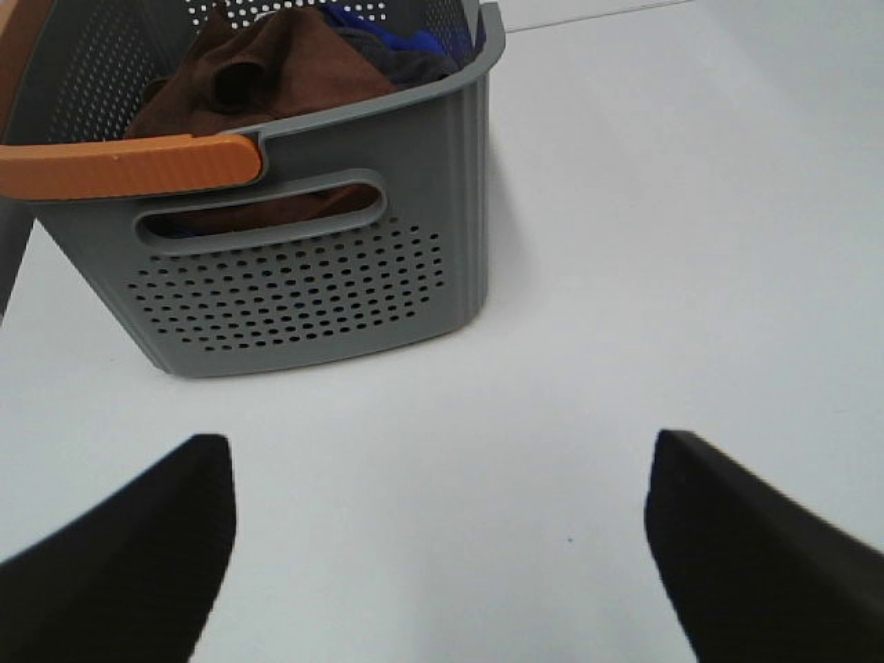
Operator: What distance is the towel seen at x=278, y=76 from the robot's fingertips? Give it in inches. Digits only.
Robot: 15.3
